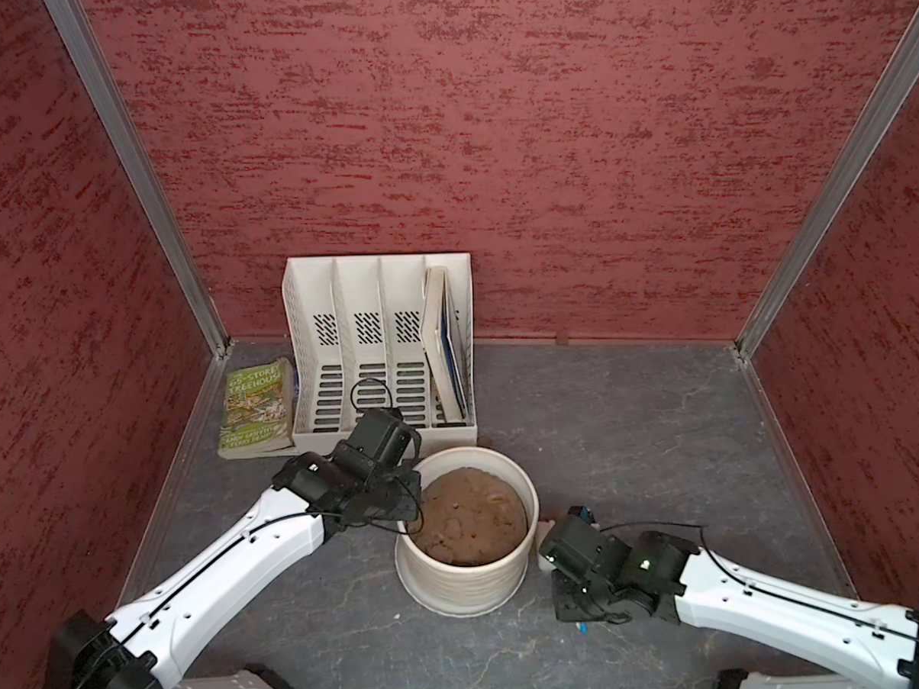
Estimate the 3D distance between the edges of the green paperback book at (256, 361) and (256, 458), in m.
0.217
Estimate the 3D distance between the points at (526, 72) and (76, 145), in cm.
67.3
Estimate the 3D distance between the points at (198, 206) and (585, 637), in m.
0.993
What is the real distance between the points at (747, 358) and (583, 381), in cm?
42.3
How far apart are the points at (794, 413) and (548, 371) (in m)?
0.499
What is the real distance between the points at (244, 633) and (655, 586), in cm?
62.6
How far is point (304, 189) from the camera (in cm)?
98.5
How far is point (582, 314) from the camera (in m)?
1.218
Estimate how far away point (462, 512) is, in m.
0.849
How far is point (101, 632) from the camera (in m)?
0.414
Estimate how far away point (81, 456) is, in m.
0.828
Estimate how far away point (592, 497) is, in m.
0.996
